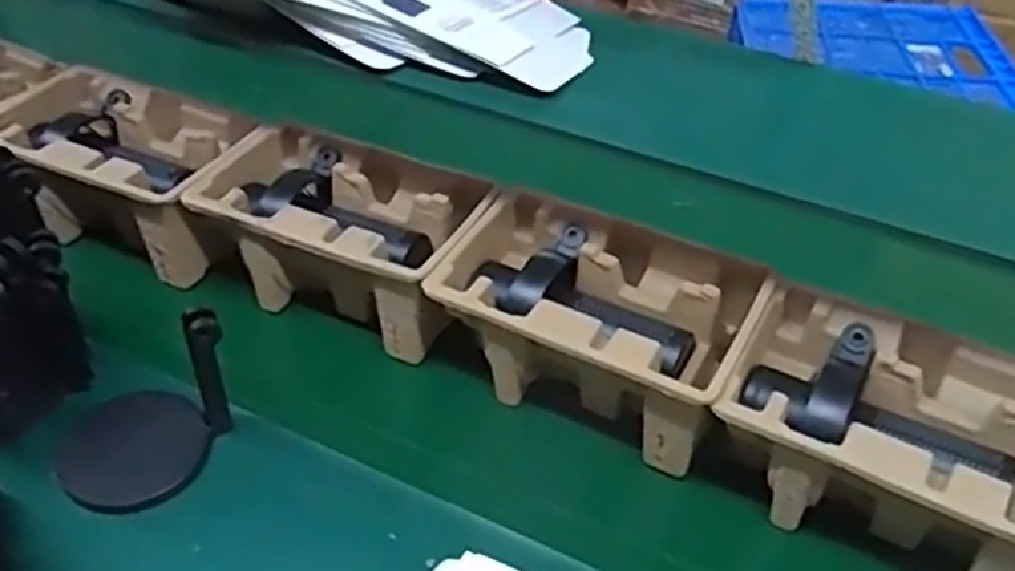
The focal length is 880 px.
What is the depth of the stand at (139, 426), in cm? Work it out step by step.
Opposite edges: (220, 326), (65, 493)
True size: about 15.3 cm
Apparent size = sqrt((220 - 65)^2 + (493 - 326)^2) = 228 px
Distance = focal length * true size / apparent size = 880 * 15.3 / 228 = 59.1 cm
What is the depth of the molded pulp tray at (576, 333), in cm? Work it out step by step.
Opposite edges: (444, 257), (728, 380)
True size: about 23.4 cm
Apparent size = sqrt((728 - 444)^2 + (380 - 257)^2) = 309 px
Distance = focal length * true size / apparent size = 880 * 23.4 / 309 = 66.6 cm
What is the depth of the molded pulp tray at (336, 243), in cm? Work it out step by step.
Opposite edges: (183, 192), (428, 273)
True size: about 21.8 cm
Apparent size = sqrt((428 - 183)^2 + (273 - 192)^2) = 258 px
Distance = focal length * true size / apparent size = 880 * 21.8 / 258 = 74.4 cm
